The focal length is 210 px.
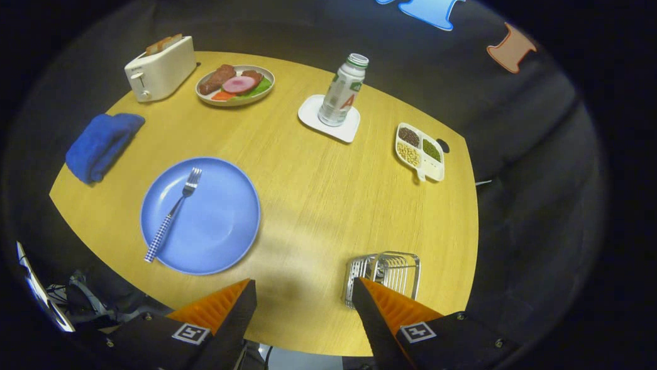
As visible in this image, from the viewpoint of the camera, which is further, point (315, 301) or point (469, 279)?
point (469, 279)

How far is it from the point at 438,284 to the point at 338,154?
381 millimetres

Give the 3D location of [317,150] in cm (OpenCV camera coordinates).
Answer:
(-2.1, -8.2, 41.7)

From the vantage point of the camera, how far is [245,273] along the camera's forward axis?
0.268 metres

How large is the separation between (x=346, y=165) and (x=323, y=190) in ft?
0.279

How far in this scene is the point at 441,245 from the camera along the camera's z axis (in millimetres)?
383

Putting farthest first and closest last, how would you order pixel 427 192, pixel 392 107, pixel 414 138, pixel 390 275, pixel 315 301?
pixel 392 107 → pixel 414 138 → pixel 427 192 → pixel 390 275 → pixel 315 301

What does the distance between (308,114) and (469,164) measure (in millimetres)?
522

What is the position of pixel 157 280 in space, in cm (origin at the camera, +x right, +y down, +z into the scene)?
(-27.8, 17.4, 21.3)

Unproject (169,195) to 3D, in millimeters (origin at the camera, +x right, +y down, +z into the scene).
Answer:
(-272, 14, 278)

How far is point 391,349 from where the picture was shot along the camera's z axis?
0.062 metres

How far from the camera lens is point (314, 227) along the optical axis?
0.336 meters

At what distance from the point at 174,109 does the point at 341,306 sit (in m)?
0.627

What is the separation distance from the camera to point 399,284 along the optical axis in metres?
0.319

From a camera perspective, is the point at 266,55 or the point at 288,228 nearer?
the point at 288,228

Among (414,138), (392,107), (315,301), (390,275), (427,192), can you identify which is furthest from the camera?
(392,107)

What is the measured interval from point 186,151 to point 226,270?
277mm

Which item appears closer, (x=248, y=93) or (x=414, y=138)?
(x=248, y=93)

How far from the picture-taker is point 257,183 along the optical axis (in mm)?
348

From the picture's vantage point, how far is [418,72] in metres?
0.493

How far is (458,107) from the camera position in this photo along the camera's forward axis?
54.3 centimetres

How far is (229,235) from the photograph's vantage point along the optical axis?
0.285 metres

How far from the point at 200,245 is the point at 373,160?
0.383 meters
